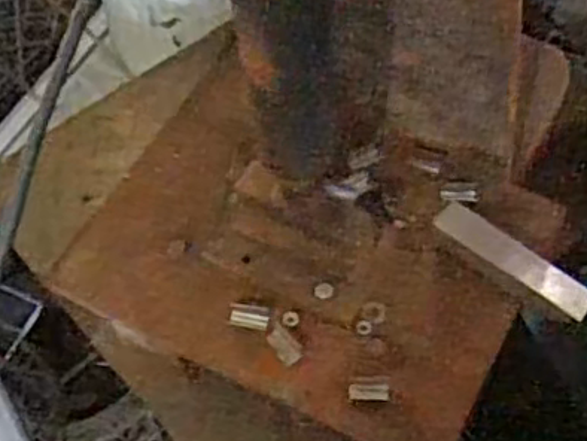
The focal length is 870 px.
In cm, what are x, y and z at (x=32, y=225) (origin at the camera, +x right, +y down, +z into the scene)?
(-21.9, 0.6, 75.7)

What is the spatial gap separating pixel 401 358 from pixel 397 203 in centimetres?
12.2

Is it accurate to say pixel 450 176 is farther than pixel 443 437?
Yes

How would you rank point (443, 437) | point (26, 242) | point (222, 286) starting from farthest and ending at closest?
point (26, 242) > point (222, 286) > point (443, 437)

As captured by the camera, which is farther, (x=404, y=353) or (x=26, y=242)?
(x=26, y=242)

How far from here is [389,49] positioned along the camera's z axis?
1.961 feet

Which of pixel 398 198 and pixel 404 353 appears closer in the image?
pixel 404 353

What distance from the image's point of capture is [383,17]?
57.5cm

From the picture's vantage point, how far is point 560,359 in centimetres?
71.5

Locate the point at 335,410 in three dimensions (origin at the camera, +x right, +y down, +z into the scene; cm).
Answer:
(2.8, 12.5, 56.5)

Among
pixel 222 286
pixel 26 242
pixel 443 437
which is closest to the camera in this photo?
pixel 443 437

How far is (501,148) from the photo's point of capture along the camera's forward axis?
24.56 inches

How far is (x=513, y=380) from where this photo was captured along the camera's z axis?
736 millimetres

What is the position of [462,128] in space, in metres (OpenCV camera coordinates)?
(0.124, -0.066, 0.630)

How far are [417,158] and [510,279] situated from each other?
0.430 feet

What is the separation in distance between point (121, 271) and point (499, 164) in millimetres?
286

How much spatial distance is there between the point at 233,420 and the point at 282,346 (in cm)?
8.3

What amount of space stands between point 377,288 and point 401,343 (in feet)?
0.14

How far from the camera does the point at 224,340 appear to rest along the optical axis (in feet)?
1.97

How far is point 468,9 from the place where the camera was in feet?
1.79

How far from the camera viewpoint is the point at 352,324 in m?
0.59

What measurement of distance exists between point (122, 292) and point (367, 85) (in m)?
0.23

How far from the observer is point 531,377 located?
0.73 metres
